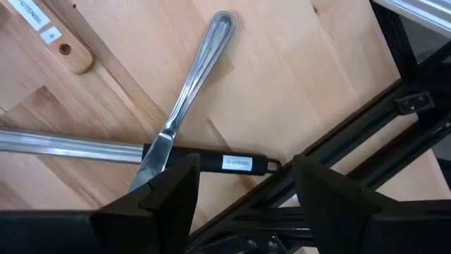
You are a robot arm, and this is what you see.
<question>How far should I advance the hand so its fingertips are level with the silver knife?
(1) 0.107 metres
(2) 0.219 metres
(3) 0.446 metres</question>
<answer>(1) 0.107 metres</answer>
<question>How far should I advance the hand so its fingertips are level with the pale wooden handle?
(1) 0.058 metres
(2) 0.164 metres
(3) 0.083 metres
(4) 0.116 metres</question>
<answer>(3) 0.083 metres</answer>
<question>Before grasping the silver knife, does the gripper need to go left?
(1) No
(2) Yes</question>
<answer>(2) Yes</answer>
